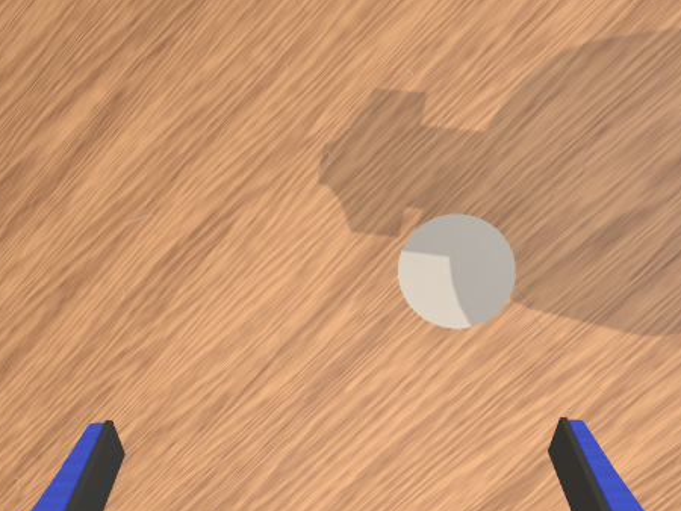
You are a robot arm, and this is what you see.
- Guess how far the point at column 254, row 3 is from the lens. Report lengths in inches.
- About 10.5 in
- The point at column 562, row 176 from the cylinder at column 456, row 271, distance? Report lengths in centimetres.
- About 7.3 cm
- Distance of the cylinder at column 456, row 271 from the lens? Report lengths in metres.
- About 0.217 m
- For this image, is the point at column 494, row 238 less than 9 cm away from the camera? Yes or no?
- No
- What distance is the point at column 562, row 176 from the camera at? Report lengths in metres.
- About 0.239 m
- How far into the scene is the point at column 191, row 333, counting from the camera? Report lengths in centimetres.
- About 27.8 cm
